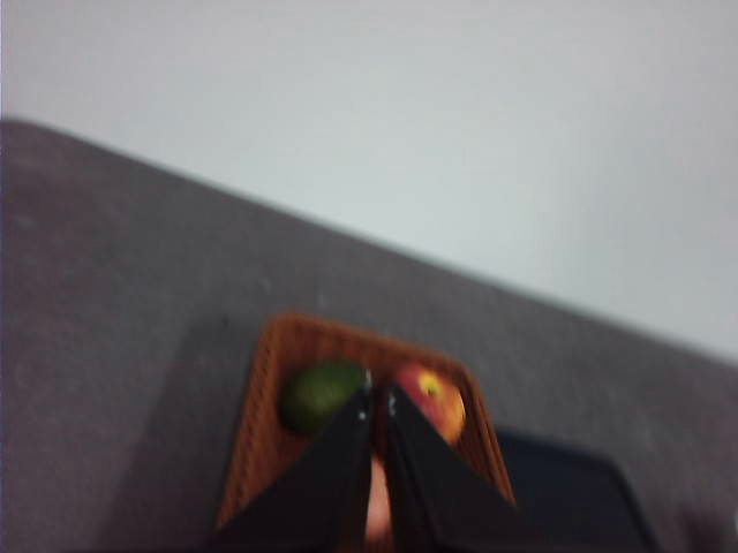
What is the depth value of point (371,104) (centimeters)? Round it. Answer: Around 68 cm.
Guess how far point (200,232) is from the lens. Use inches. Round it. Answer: Roughly 25 in.
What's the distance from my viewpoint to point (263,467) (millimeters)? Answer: I'd say 347 mm.
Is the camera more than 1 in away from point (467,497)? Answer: Yes
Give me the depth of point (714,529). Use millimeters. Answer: That's 545 mm.
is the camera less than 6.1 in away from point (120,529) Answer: No
